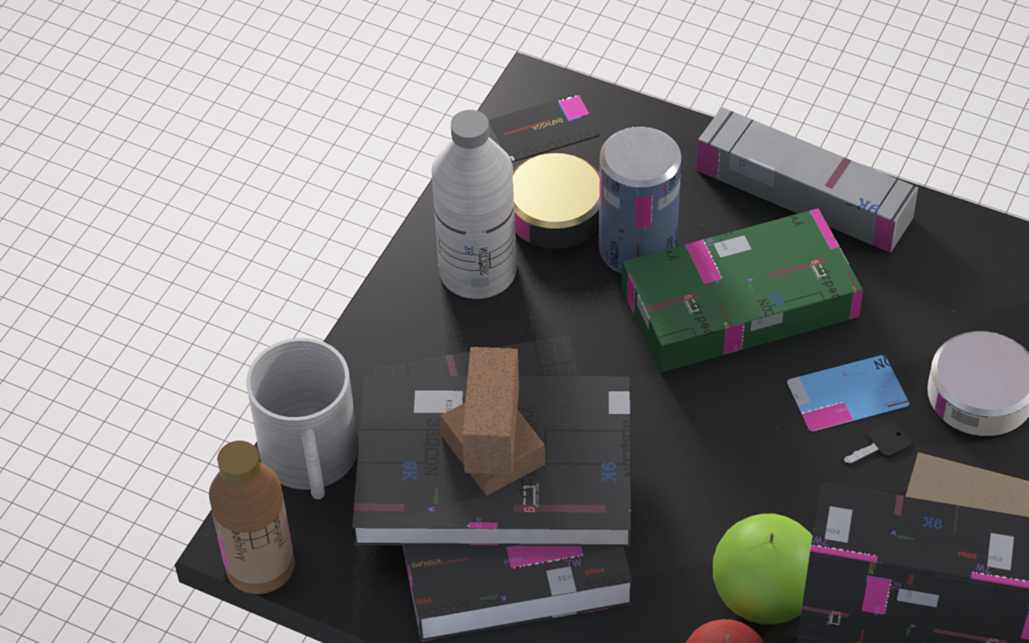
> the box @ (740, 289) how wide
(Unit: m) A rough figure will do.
0.1 m
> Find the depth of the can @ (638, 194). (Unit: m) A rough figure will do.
Depth: 1.9 m.
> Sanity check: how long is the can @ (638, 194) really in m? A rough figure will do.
Roughly 0.1 m.
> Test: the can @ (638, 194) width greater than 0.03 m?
yes
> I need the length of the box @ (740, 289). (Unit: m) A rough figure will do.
Best guess, 0.2 m.
